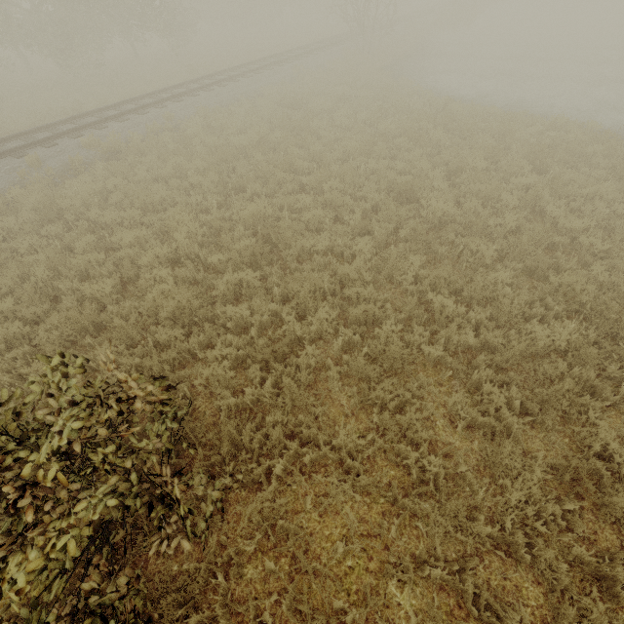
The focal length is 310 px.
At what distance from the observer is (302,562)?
336cm

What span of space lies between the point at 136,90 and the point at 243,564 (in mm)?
22484

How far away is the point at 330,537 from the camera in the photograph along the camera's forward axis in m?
3.61

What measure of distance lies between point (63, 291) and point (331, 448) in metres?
6.31

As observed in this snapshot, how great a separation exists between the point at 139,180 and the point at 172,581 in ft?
33.8

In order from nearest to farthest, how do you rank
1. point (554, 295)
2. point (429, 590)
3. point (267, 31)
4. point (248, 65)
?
point (429, 590) → point (554, 295) → point (248, 65) → point (267, 31)

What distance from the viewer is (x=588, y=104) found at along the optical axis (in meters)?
13.7

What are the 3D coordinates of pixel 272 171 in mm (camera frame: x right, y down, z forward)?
(-1196, -4269, 9453)

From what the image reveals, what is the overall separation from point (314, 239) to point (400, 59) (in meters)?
22.7

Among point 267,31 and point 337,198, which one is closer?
point 337,198

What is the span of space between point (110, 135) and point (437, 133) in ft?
36.8

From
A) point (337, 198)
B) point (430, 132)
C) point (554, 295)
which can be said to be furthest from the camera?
point (430, 132)

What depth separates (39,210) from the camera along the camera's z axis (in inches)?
329

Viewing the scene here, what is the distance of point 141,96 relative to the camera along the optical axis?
14.7 meters

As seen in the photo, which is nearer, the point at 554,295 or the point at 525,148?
the point at 554,295

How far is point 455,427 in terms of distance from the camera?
439 cm

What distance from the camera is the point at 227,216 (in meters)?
8.16

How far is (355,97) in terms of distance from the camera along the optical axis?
50.4 feet

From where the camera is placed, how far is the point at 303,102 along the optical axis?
14031 mm

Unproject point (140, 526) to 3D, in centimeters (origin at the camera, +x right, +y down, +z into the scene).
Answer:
(-192, 241, 351)

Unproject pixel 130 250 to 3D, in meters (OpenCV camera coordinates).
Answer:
(-4.04, -1.38, 6.94)

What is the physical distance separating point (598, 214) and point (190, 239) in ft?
30.4

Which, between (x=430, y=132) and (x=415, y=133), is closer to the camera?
(x=415, y=133)
